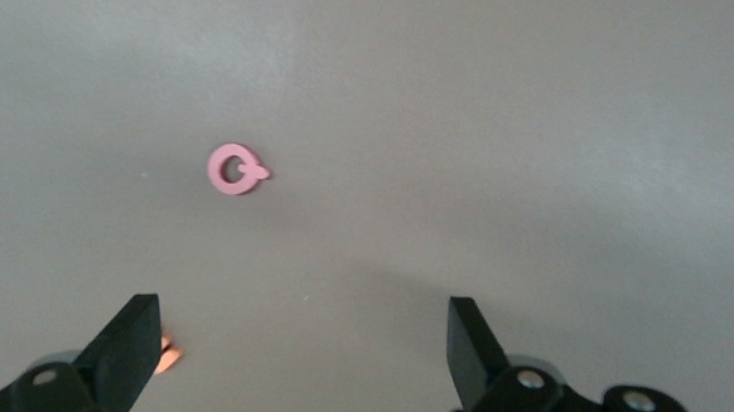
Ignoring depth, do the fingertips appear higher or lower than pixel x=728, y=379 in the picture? higher
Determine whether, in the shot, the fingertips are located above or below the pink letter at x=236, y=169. below
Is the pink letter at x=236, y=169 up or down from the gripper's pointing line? up
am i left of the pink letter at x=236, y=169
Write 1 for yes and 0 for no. 0
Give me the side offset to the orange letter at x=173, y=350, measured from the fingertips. 0.098 metres left
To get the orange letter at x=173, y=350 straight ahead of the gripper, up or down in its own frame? down
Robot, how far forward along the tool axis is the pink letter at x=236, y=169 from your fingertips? 0.164 metres
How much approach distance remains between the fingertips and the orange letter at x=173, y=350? 0.155 metres
